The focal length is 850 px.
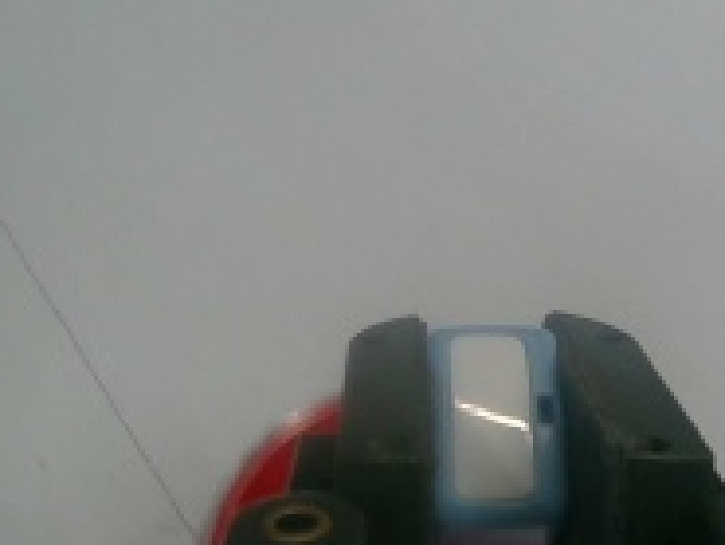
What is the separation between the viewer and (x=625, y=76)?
0.826ft

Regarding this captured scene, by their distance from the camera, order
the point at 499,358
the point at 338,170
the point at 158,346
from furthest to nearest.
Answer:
the point at 338,170 > the point at 158,346 > the point at 499,358

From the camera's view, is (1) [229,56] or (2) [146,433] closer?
(2) [146,433]

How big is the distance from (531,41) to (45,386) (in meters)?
0.170

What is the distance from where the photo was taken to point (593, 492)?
0.250ft

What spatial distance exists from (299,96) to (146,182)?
5.1 centimetres

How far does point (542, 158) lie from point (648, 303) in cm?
5.2

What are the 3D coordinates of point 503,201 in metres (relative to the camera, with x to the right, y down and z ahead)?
(0.037, -0.018, 0.222)

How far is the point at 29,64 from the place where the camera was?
10.12 inches

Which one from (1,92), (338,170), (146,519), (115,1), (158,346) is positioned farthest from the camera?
(115,1)

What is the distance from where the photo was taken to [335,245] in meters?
0.214

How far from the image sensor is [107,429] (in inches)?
7.23

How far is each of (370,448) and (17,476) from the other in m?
0.127

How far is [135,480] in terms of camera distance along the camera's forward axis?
176 millimetres

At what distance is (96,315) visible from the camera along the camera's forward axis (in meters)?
0.202

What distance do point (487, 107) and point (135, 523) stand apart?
0.479ft

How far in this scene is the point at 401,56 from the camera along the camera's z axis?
257 mm

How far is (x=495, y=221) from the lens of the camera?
21.8 centimetres

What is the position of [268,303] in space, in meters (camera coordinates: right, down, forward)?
(-0.022, 0.008, 0.203)

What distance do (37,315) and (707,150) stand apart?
17.9cm

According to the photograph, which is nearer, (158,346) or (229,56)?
(158,346)

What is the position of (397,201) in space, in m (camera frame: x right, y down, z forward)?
(0.010, -0.018, 0.223)

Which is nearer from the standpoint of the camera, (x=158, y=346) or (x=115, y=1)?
(x=158, y=346)
